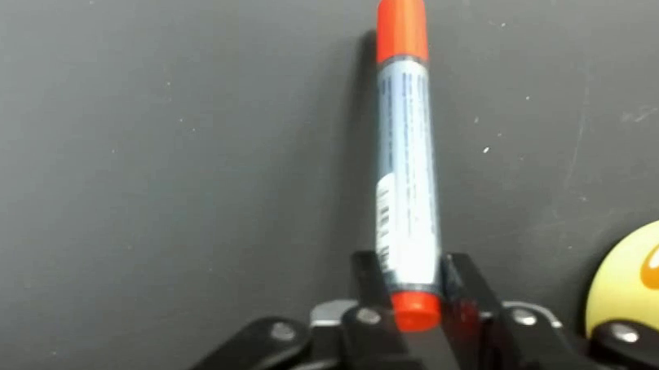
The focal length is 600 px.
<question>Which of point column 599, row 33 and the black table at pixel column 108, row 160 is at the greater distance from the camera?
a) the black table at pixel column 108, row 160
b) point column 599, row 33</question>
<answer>b) point column 599, row 33</answer>
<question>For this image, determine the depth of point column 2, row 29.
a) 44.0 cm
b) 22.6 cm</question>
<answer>b) 22.6 cm</answer>
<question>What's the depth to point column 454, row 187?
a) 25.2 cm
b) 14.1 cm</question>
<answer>a) 25.2 cm</answer>
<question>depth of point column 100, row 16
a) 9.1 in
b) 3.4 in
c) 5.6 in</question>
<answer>a) 9.1 in</answer>
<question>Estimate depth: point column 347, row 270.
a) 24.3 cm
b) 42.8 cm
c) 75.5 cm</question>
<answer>a) 24.3 cm</answer>
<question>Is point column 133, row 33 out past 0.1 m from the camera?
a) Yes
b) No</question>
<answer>a) Yes</answer>
